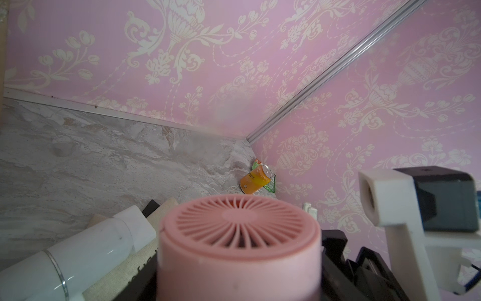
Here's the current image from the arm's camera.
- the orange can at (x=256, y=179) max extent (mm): 122
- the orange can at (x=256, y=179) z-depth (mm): 582
